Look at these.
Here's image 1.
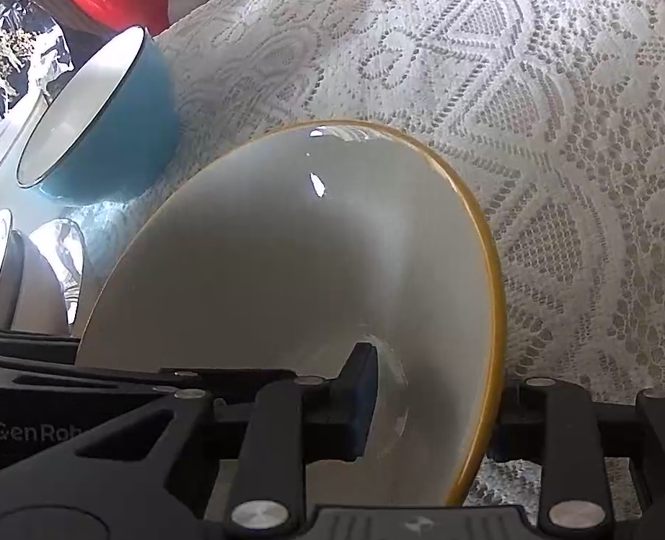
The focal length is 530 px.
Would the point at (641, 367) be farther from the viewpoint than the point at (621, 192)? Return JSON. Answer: {"result": false}
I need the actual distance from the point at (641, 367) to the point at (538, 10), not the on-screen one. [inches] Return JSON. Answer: {"result_in": 7.4}
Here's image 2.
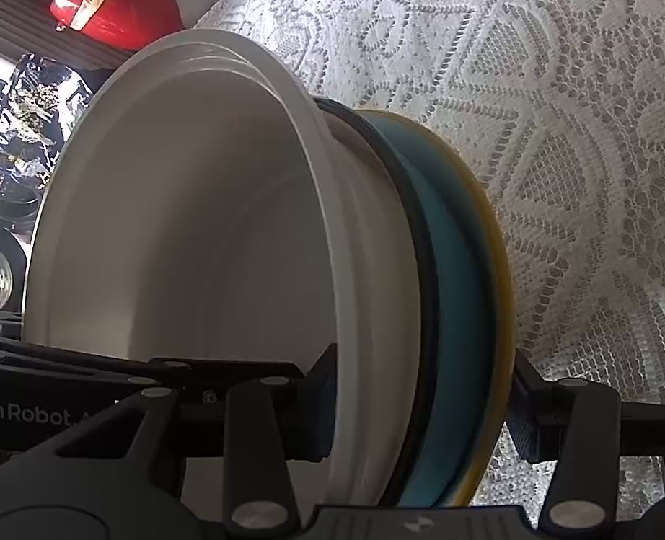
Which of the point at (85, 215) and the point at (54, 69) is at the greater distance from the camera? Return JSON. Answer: {"result": "point at (54, 69)"}
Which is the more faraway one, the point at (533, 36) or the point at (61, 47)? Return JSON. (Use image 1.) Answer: {"result": "point at (61, 47)"}
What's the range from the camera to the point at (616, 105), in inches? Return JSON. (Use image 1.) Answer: {"result_in": 7.3}
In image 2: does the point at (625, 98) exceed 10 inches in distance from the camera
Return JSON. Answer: {"result": false}
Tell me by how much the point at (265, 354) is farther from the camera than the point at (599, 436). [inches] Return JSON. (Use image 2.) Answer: {"result_in": 3.6}
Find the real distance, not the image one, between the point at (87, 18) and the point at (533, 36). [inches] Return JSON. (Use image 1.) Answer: {"result_in": 64.9}
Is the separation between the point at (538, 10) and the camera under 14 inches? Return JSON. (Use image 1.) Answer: {"result": true}
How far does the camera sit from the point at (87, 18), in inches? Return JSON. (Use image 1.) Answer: {"result_in": 57.0}
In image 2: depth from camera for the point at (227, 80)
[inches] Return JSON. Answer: {"result_in": 4.5}
